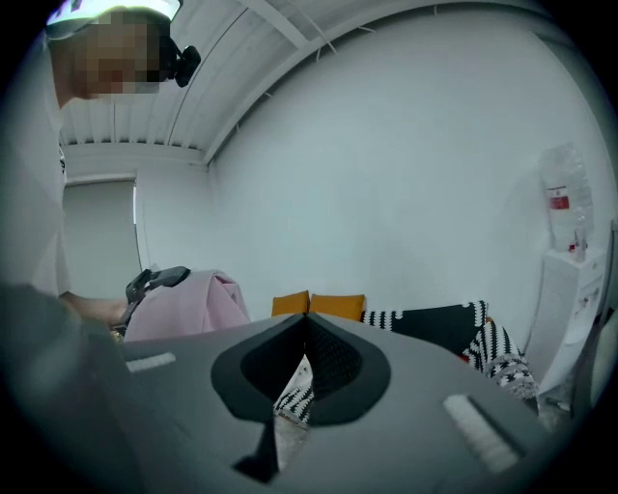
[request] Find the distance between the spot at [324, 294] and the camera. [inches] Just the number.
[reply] 48.7
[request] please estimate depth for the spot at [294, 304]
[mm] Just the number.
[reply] 1335
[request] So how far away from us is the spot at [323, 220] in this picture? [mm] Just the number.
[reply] 1163
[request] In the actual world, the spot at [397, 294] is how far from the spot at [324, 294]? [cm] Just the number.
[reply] 59.0
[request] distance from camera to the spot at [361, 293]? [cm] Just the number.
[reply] 106.0
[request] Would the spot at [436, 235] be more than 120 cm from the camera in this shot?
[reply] No
